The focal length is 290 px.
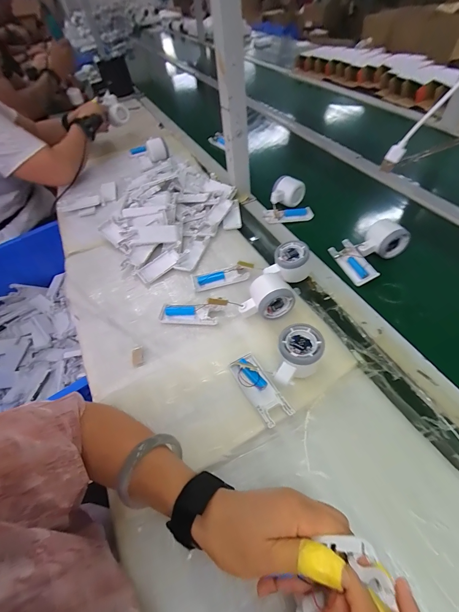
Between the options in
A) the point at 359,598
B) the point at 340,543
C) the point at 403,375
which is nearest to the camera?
the point at 359,598

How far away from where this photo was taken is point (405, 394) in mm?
386

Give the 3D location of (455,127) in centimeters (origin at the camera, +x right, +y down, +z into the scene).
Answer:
(66.6, -52.4, 86.2)

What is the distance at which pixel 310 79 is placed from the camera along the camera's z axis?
133.7 cm

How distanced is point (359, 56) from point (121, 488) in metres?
1.926

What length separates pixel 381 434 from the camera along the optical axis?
1.153ft

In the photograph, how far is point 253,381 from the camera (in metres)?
0.384

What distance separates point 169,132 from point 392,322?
3.089 ft

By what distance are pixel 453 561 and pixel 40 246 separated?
100.8 centimetres

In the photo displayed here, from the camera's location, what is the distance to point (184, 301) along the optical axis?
519 millimetres

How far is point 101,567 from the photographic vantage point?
9.89 inches

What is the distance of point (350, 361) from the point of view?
1.366 feet

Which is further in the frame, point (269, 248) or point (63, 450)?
point (269, 248)

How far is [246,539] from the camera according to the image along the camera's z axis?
216mm

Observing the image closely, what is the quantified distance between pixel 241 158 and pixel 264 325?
0.422 metres

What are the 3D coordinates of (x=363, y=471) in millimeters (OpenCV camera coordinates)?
(152, 188, 332)

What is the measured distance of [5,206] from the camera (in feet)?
2.798

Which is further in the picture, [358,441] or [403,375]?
[403,375]

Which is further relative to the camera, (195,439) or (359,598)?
(195,439)

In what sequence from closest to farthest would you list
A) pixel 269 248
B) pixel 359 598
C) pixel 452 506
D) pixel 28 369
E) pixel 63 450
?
pixel 359 598 → pixel 63 450 → pixel 452 506 → pixel 269 248 → pixel 28 369

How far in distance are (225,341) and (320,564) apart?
0.285m

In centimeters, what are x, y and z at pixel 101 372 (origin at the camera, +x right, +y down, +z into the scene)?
(-19.1, 9.9, 43.6)

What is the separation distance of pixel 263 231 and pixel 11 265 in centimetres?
71.1
